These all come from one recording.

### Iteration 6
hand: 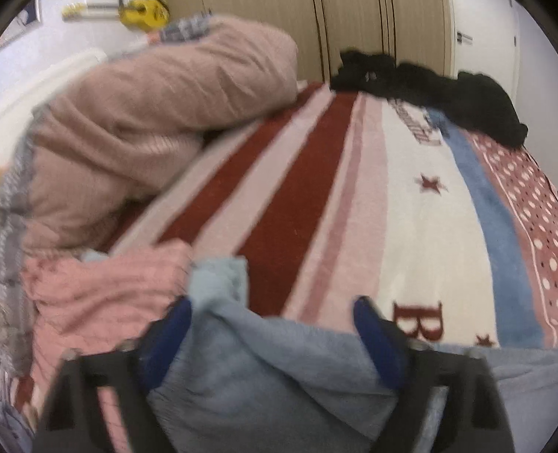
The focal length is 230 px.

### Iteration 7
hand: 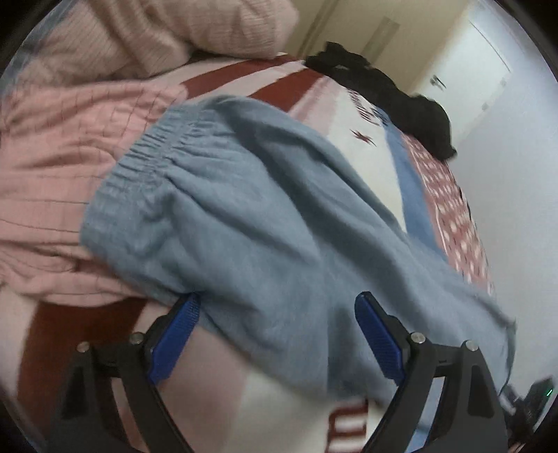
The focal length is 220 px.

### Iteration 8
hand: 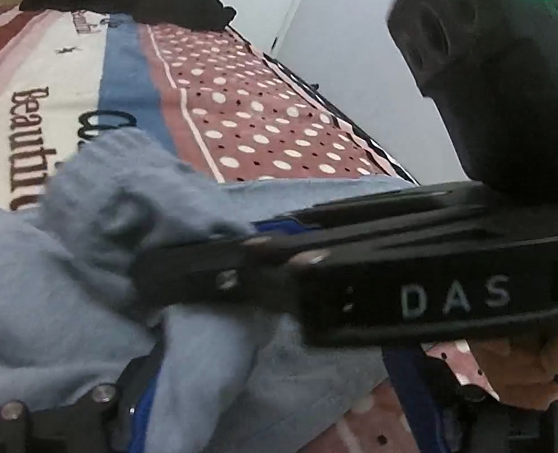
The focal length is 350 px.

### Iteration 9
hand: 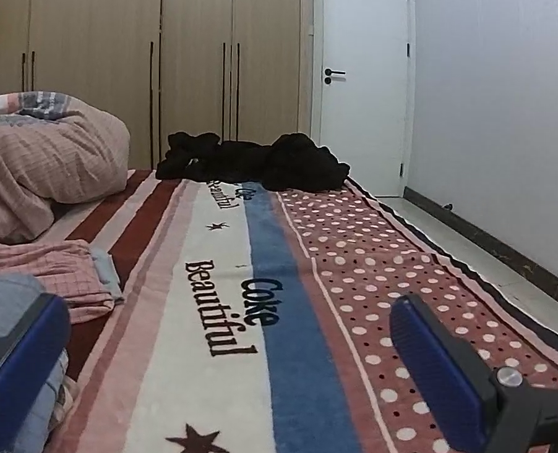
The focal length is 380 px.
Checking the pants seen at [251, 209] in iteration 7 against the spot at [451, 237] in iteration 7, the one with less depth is the pants seen at [251, 209] in iteration 7.
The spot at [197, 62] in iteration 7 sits 0.361 m from the camera.
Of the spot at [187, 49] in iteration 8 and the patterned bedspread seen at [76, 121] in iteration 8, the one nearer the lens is the patterned bedspread seen at [76, 121] in iteration 8.
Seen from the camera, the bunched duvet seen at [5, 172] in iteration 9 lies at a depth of 0.623 m.
